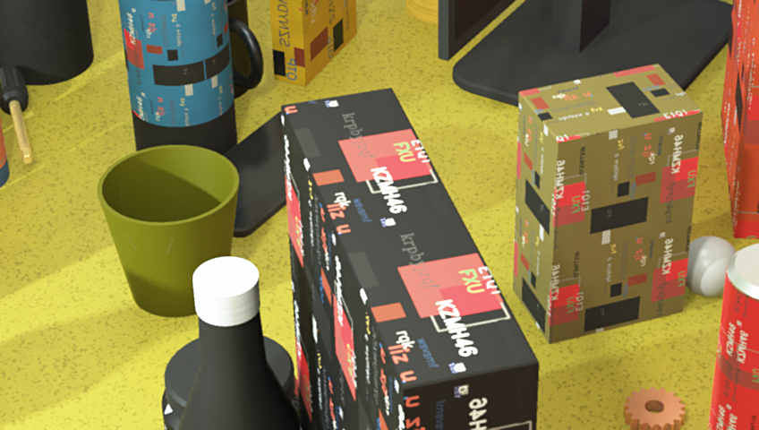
Input: How far is pixel <156, 391> from me, looking through this camera?
Output: Approx. 1.105 metres.
Input: Of the ball located at <708, 265> and pixel <506, 375>, which is a longer way from the camera?
Output: The ball located at <708, 265>.
Input: What's farther from the viewpoint: the cup located at <169, 198> or pixel <219, 322>?
Output: The cup located at <169, 198>.
Input: Could you check if pixel <26, 295> is closer to the camera than 0.8 metres?
Output: Nope.
Input: For the log: distance between pixel <219, 322> and the cup located at <169, 198>?
Output: Approx. 0.387 metres.
Input: Between the box located at <604, 201> and the ball located at <708, 265>, how far is it?
Output: Approx. 0.107 metres.
Input: Measured from the camera, is the box located at <604, 201> farther than pixel <73, 5>?
Output: Nope.
Input: Which is more close to camera, the gear located at <655, 403> or pixel <720, 130>?
Output: The gear located at <655, 403>.
